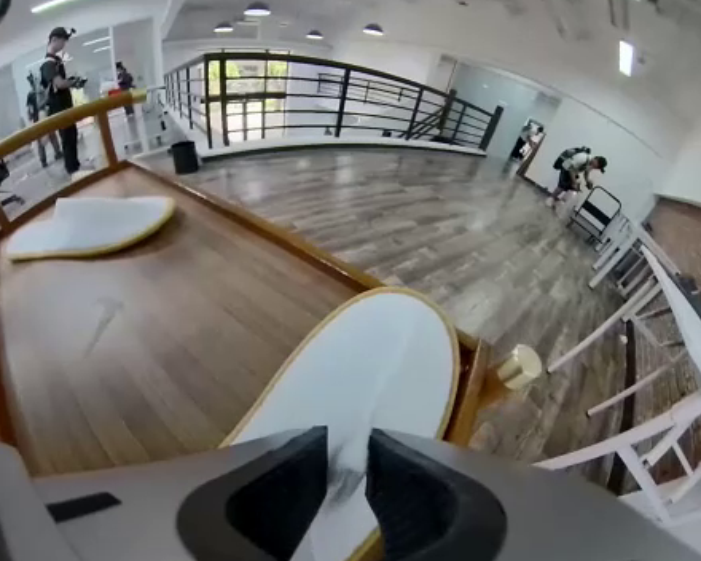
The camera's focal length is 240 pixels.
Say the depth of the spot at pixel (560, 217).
129.2 in or so.
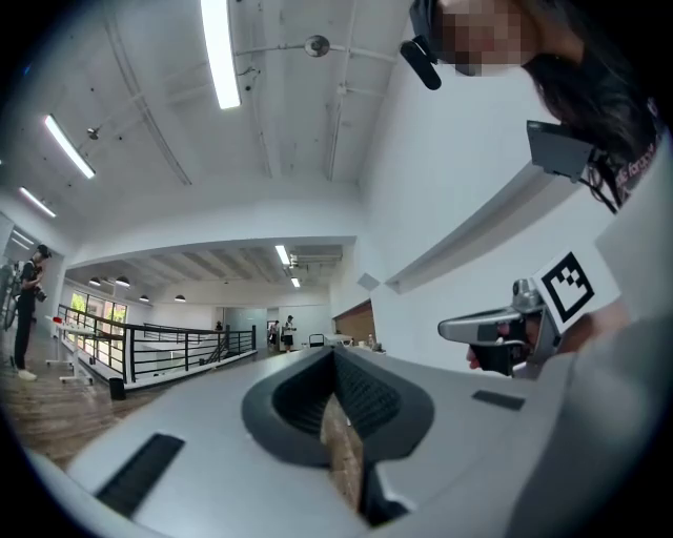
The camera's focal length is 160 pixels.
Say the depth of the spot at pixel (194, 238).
66.6 in or so.
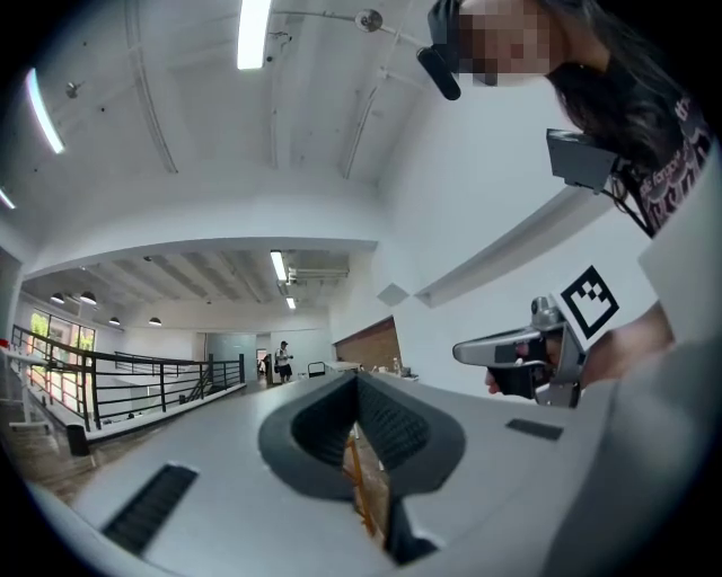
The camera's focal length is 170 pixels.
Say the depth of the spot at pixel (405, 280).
61.7 in or so.
